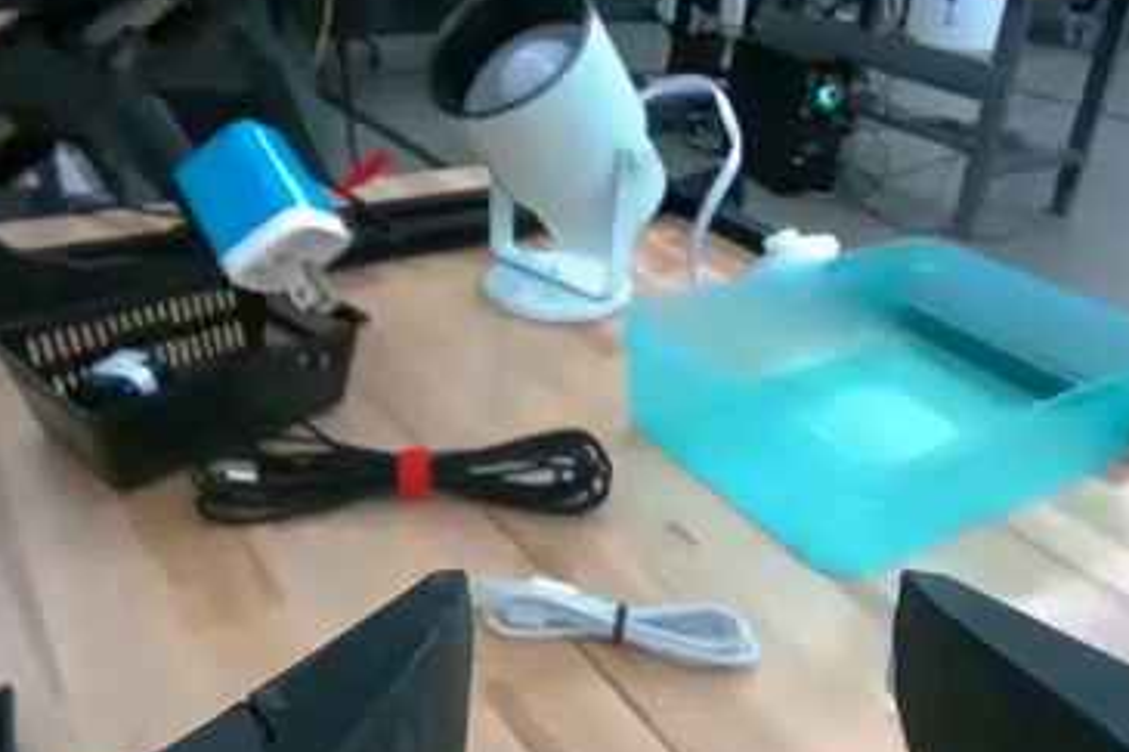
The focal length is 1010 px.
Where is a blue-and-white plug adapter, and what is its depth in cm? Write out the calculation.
Pixel: (258, 199)
Endpoints: (213, 254), (323, 191)
Size in pixels = sqrt((323 - 213)^2 + (254 - 191)^2) = 127 px
Actual size: about 3.6 cm
Depth = focal length * actual size / size in pixels = 1010 * 3.6 / 127 = 28.6 cm
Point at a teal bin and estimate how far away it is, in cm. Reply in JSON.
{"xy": [883, 391], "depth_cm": 60.8}
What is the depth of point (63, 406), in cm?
45.9
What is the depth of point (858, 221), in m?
3.473
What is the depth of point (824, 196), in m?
3.699
